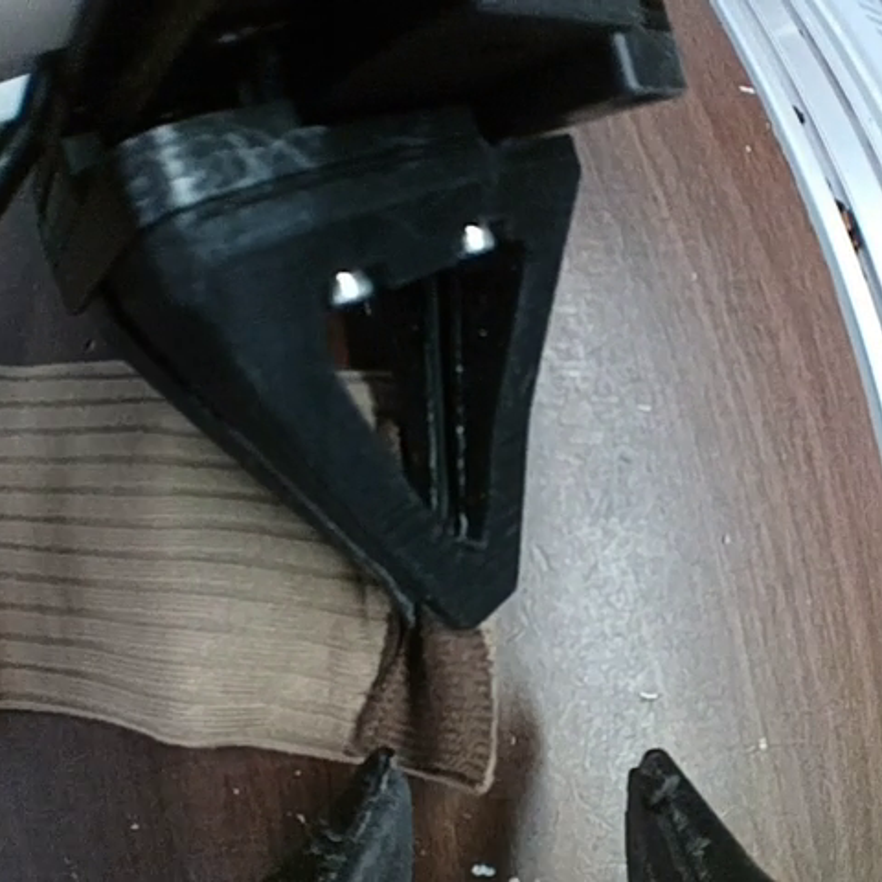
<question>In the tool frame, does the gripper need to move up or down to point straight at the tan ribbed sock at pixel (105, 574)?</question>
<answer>You'd move up.</answer>
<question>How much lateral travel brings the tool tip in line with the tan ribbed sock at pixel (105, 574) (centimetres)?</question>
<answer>Estimate: 8.4 cm to the left.</answer>
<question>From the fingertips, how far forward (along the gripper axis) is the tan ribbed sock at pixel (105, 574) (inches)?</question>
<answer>Approximately 0.9 in.</answer>
